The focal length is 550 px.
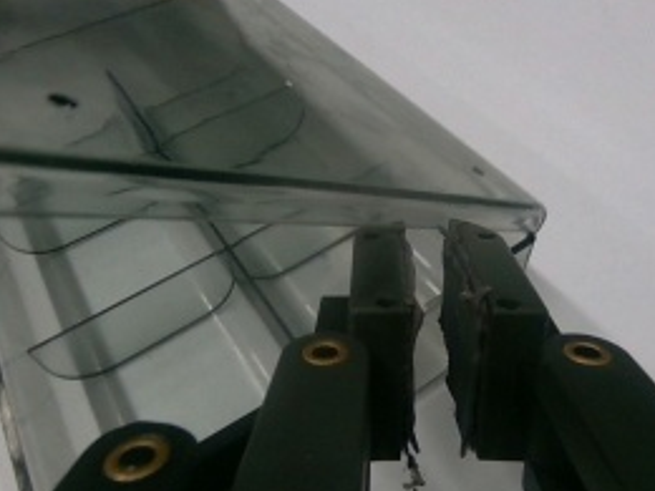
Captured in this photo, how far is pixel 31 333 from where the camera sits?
0.186 metres

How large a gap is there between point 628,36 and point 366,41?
0.133 m

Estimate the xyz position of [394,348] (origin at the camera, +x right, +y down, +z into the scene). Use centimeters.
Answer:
(1.0, 1.5, 7.8)

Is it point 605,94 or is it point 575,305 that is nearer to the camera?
point 575,305

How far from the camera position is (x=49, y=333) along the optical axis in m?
0.185

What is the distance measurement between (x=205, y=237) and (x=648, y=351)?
0.153m

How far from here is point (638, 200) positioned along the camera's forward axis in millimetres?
196

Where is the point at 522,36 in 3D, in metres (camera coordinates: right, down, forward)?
(0.101, -0.108, 0.274)

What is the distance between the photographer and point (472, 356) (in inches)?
3.17

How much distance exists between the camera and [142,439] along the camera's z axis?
6.3cm

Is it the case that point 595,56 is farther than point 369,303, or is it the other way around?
point 595,56

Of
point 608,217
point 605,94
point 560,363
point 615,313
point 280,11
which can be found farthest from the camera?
point 280,11

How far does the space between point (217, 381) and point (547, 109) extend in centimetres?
17.8

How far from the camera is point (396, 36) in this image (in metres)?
0.284

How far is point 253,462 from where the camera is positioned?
0.057 m

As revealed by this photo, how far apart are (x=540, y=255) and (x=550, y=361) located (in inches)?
4.84

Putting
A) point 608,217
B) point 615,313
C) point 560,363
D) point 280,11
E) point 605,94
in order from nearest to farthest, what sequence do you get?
point 560,363, point 615,313, point 608,217, point 605,94, point 280,11

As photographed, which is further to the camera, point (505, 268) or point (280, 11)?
point (280, 11)

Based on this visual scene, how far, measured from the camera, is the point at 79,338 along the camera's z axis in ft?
0.600

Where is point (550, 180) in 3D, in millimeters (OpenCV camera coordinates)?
(87, -26, 208)

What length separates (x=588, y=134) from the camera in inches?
8.75

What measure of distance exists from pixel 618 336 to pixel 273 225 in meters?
0.122
